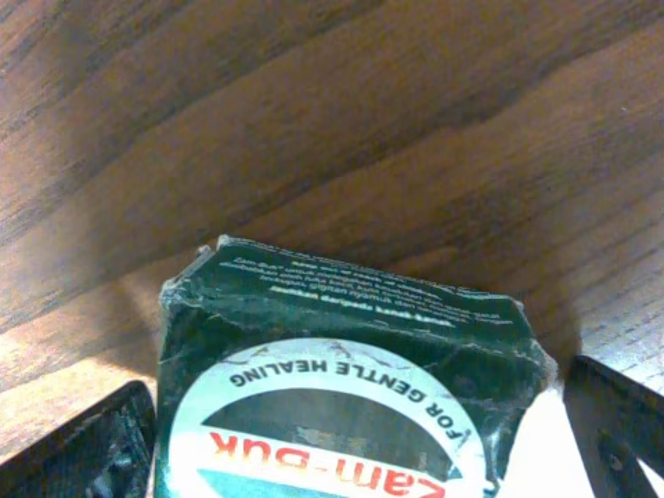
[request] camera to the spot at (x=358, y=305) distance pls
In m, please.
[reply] About 0.074 metres.
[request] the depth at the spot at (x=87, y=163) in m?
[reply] About 0.093 metres.
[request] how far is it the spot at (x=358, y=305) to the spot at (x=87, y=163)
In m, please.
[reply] About 0.064 metres.
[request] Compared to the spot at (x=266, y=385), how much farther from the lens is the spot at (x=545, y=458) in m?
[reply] About 0.029 metres.
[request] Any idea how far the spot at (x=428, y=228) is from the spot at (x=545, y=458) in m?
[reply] About 0.061 metres.
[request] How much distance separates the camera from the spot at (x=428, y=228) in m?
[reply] About 0.089 metres.
